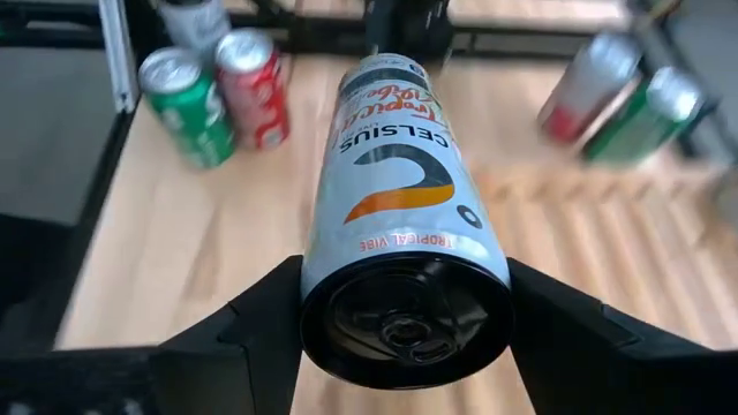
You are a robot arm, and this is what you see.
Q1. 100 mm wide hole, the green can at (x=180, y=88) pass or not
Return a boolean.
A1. true

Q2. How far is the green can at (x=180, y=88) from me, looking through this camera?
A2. 345 mm

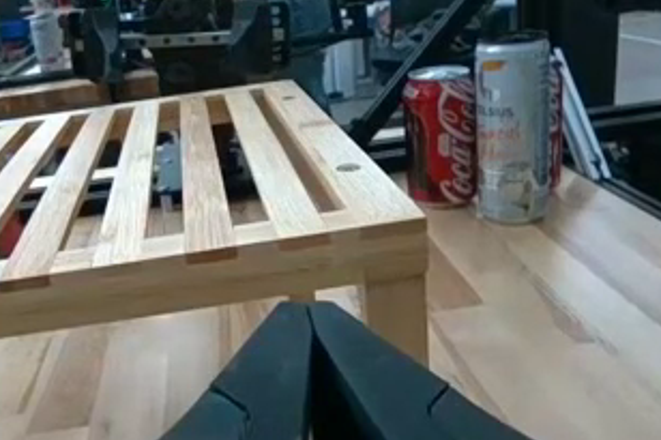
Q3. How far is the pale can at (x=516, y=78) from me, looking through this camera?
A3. 559 mm

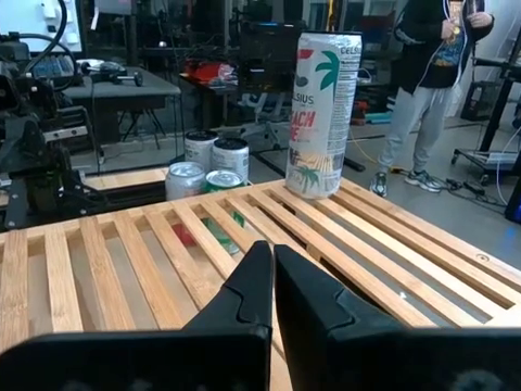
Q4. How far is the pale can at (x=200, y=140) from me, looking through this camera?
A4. 571 mm

